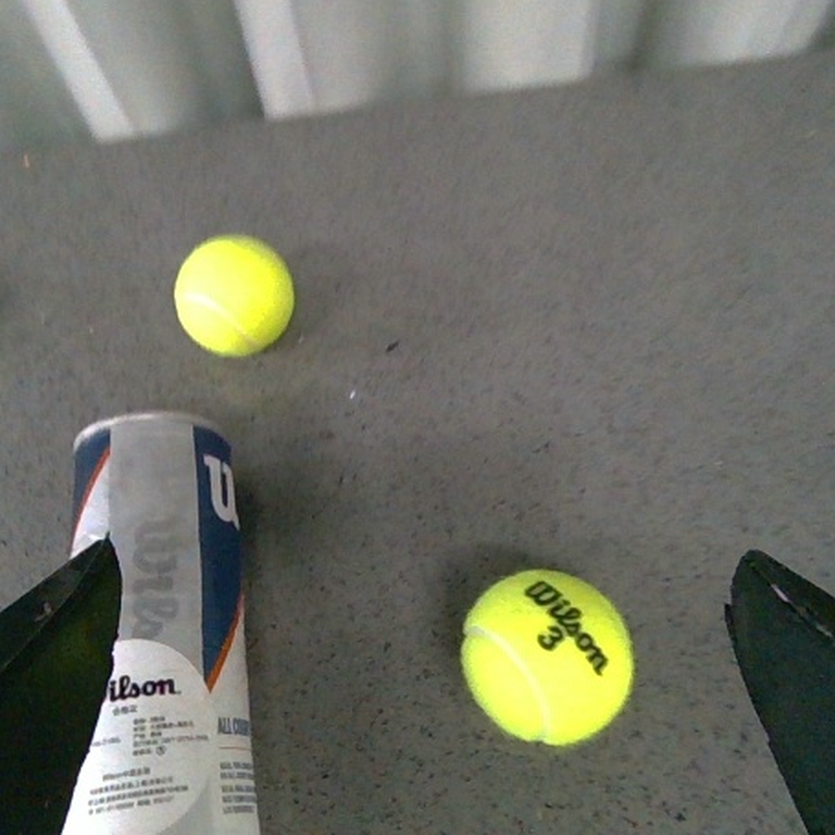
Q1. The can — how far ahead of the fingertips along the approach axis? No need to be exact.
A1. ~9 centimeters

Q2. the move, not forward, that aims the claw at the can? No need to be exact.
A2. left by 7 centimeters, down by 18 centimeters

